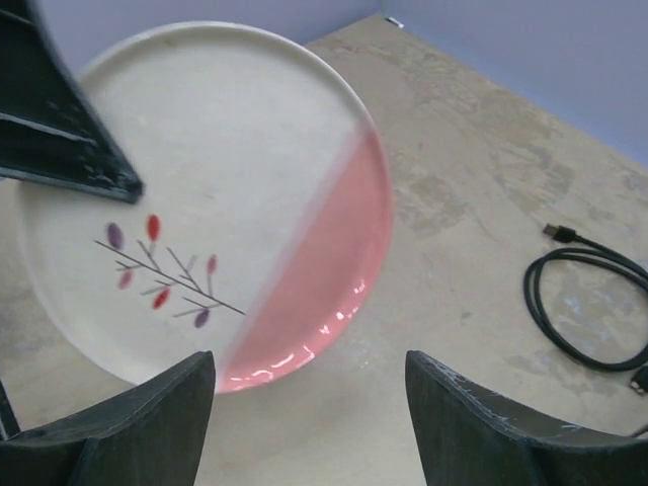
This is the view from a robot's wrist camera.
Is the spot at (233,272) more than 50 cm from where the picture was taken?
Nope
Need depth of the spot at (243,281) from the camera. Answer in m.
Approx. 0.261 m
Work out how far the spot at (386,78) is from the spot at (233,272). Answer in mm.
Approx. 496 mm
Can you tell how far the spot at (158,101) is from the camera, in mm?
Approx. 226 mm
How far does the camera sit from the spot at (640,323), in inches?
Approx. 16.6 in
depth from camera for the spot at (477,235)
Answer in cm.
Approx. 48.2 cm
